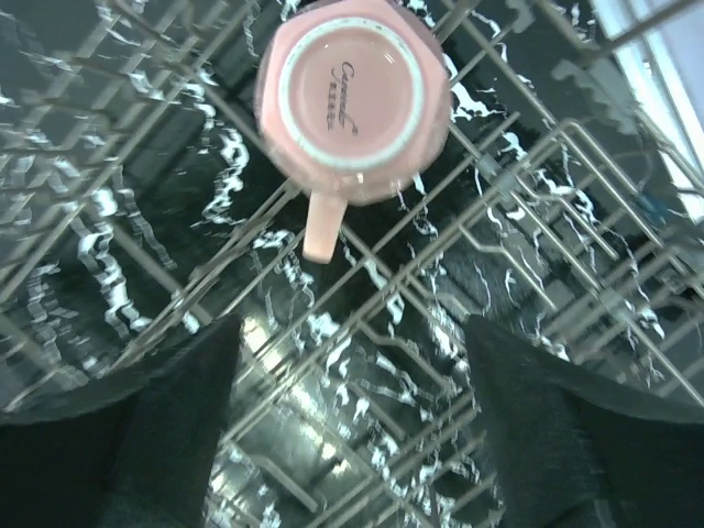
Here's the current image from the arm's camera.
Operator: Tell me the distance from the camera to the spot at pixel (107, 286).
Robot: About 12.9 inches.
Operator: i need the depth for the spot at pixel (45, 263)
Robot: Looks like 12.9 inches.
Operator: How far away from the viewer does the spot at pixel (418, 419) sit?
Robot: Roughly 13.0 inches from the viewpoint.
